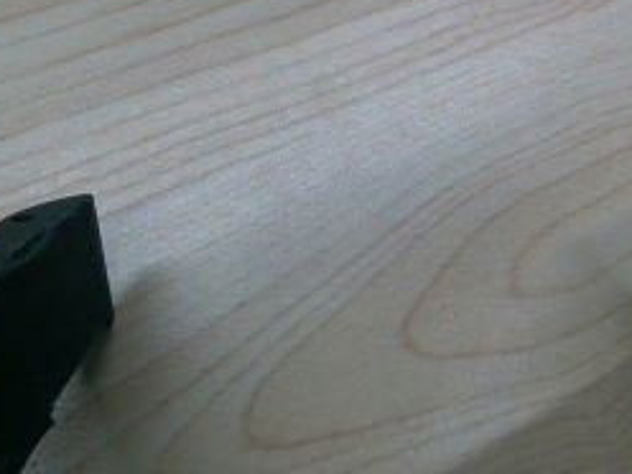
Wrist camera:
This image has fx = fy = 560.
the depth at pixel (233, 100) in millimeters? 115
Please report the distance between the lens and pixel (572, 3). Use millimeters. 123
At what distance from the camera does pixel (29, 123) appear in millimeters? 114
